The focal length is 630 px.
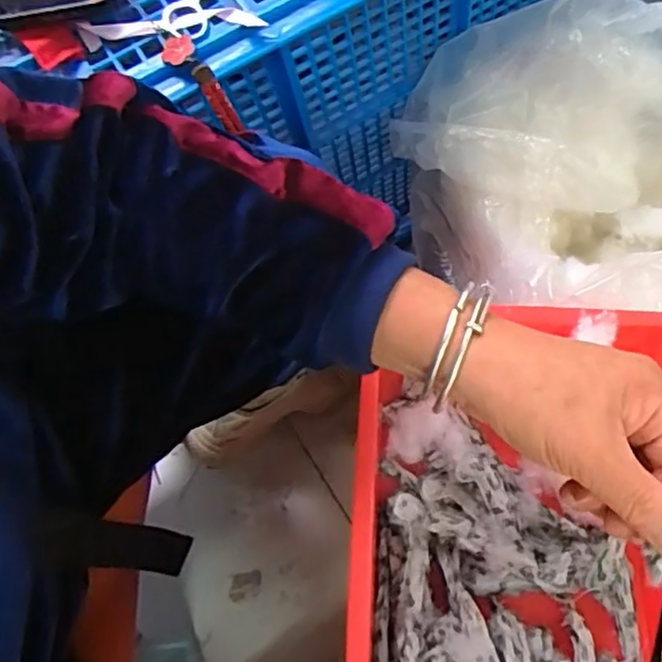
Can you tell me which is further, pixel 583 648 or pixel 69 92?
pixel 583 648

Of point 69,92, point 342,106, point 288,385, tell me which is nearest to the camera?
point 69,92

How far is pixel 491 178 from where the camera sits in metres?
0.54

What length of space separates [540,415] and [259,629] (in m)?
0.66

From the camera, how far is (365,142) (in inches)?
23.58

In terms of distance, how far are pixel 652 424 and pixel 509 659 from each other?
0.26 meters

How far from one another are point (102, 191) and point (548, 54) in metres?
0.36

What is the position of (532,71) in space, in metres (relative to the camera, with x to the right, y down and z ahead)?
(0.170, -0.219, 0.480)

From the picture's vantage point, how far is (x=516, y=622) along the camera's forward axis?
1.570 ft

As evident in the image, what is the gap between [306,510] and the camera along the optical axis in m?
0.85

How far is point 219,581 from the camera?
0.84 metres

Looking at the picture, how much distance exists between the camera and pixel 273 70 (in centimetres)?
46.5

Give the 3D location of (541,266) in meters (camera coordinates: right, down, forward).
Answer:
(0.181, -0.056, 0.509)

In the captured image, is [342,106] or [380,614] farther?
[342,106]

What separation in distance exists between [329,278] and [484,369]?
0.09 meters

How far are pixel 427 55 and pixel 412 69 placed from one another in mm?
19

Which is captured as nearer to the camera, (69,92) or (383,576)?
(69,92)

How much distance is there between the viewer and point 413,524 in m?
0.48

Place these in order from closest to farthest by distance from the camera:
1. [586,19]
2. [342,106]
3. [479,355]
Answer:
1. [479,355]
2. [586,19]
3. [342,106]

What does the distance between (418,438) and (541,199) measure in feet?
0.80

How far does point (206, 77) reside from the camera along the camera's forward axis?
41.2 centimetres

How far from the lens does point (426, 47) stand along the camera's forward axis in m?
0.53

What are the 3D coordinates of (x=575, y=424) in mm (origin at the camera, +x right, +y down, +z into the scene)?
(107, 40, 265)
